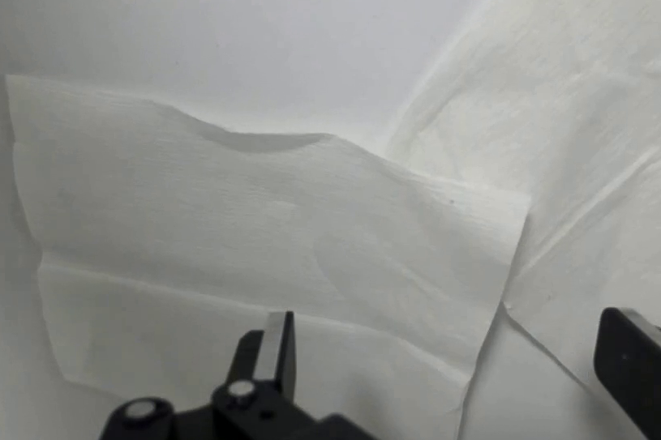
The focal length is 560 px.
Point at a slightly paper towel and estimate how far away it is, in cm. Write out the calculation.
Location: (207, 226)
Opposite edges: (29, 224), (489, 320)
Span in pixels = √((489 - 29)² + (320 - 224)²) = 470 px
Actual span ≈ 20.0 cm
Depth = focal length · actual span / span in pixels = 560 · 20.0 / 470 = 23.8 cm
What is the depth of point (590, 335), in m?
0.212
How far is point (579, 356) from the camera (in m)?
0.217
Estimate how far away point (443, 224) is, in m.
0.202
